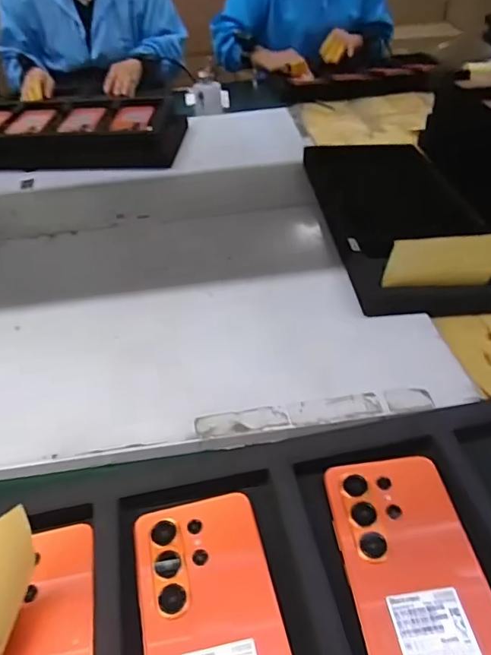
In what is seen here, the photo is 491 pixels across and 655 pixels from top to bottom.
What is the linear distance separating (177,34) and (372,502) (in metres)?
1.68

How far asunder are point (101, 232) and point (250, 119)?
1.918 ft

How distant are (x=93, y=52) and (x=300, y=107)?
27.40 inches

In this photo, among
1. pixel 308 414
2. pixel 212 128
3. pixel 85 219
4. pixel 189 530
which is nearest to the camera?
pixel 189 530

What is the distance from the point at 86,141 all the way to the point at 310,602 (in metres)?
1.05

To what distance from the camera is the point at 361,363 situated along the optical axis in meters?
0.69

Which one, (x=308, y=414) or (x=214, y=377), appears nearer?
(x=308, y=414)

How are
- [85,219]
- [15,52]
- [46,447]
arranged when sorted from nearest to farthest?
[46,447] → [85,219] → [15,52]

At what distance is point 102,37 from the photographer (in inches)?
58.67

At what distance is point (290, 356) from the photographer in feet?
2.46

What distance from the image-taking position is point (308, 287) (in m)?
0.74

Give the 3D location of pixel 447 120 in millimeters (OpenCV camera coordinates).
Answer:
(411, -419, 1010)

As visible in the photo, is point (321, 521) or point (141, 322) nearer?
point (321, 521)

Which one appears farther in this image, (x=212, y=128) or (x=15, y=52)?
(x=15, y=52)

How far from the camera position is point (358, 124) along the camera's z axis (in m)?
1.19

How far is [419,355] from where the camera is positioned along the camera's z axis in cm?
62.7

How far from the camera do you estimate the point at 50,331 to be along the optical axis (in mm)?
736

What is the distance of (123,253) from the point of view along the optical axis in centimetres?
80.8

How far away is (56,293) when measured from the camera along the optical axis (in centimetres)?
75.7

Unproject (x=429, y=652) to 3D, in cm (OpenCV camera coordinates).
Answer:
(9.7, 17.2, 24.5)

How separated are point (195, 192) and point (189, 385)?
370mm

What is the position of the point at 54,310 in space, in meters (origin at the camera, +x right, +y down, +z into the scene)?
(-0.301, -0.024, 0.747)

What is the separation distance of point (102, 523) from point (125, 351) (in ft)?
1.64
